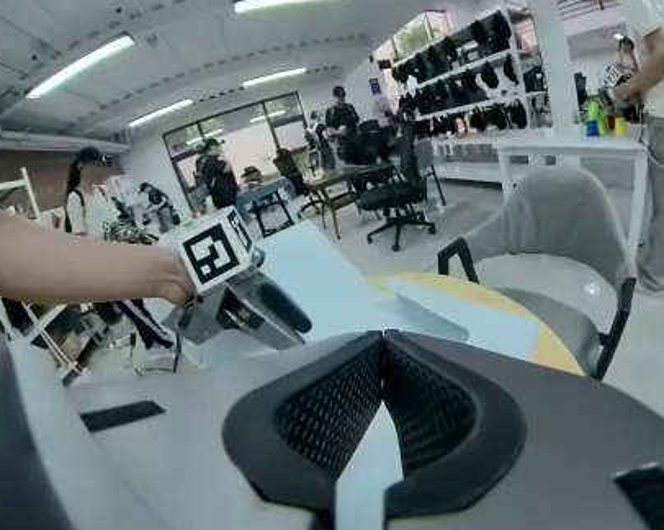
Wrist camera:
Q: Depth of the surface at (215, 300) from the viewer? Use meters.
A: 0.29 m
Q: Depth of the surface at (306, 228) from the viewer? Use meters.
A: 0.60 m
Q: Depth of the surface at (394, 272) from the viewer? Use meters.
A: 1.84 m
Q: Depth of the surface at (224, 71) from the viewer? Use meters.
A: 3.28 m
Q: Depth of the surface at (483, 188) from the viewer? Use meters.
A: 2.51 m
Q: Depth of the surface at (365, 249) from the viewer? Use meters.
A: 2.31 m
